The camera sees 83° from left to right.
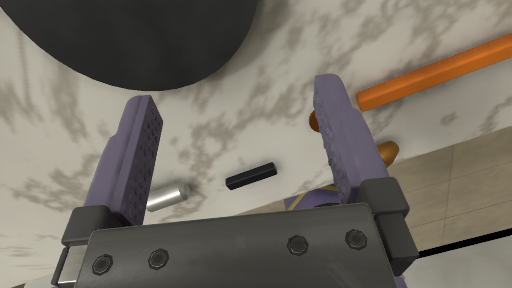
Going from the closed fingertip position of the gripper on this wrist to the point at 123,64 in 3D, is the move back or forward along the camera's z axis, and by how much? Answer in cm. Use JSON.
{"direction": "forward", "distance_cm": 6.9}

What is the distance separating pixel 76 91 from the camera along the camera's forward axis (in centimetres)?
23.7

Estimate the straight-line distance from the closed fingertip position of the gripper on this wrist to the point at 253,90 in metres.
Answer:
0.129

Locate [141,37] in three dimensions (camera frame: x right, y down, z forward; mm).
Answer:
(-72, -67, 184)

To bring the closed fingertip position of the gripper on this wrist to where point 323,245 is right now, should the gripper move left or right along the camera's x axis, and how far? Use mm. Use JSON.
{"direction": "right", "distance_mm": 24}

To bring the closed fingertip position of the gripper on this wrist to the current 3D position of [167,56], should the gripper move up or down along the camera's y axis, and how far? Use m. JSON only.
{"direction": "up", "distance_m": 0.039}

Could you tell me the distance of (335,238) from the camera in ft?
0.214

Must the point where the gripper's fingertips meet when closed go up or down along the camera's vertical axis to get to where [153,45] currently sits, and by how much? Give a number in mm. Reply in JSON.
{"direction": "up", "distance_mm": 44}

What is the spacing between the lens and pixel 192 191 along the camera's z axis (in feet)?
1.146

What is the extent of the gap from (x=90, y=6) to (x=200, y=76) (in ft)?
0.251

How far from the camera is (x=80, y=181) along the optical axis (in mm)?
316

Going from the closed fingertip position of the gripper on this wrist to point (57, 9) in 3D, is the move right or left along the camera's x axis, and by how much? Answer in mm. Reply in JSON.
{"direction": "left", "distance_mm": 105}

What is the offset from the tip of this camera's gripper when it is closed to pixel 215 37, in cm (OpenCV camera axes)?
(-1.7, -5.0, 6.2)

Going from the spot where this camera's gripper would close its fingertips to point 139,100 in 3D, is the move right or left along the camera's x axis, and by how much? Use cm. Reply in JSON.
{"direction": "left", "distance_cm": 3.9}

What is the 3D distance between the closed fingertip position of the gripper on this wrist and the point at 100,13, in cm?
10.8

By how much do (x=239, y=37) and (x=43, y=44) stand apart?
0.405 ft

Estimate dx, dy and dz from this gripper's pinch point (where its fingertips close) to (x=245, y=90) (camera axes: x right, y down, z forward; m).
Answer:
(0.000, -0.027, 0.125)

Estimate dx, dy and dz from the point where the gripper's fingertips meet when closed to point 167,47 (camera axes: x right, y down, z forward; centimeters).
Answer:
(-4.9, -4.3, 6.3)

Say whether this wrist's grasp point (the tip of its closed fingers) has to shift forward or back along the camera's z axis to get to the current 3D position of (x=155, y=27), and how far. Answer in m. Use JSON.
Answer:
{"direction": "forward", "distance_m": 0.051}

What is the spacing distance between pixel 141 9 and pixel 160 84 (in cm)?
5.5
